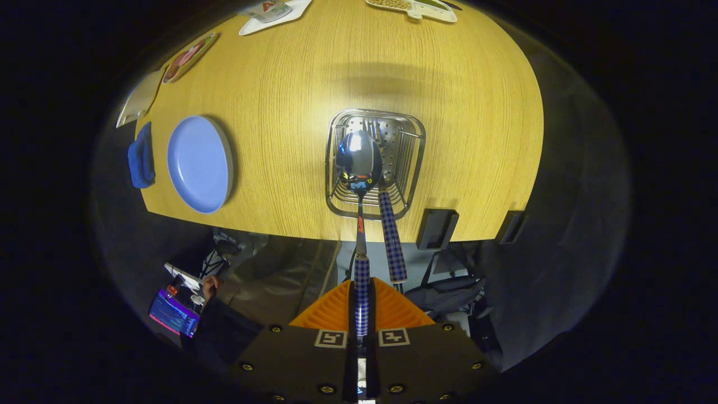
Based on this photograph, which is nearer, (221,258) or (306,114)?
(306,114)

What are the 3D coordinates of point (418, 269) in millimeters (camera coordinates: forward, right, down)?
(1161, 374, 473)

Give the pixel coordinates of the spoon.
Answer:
(359, 163)

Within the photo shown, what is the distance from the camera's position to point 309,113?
0.209m

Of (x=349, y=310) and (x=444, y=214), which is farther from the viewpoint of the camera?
(x=444, y=214)

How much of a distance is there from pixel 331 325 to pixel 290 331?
24mm

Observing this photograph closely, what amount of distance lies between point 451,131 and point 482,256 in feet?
3.099

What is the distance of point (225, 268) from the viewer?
1187mm

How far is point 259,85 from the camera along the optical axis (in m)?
0.181

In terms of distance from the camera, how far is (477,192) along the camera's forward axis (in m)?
0.256

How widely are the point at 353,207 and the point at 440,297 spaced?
0.768 meters

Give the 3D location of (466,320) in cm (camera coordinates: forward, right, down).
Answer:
(64.7, 51.4, 63.4)

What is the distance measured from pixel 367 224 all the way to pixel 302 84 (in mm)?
264

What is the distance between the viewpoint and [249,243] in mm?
1224

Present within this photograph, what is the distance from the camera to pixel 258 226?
1.004ft

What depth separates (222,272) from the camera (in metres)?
1.170

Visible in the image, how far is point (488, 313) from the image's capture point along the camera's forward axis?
56.4 centimetres

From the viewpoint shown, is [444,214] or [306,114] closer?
[306,114]
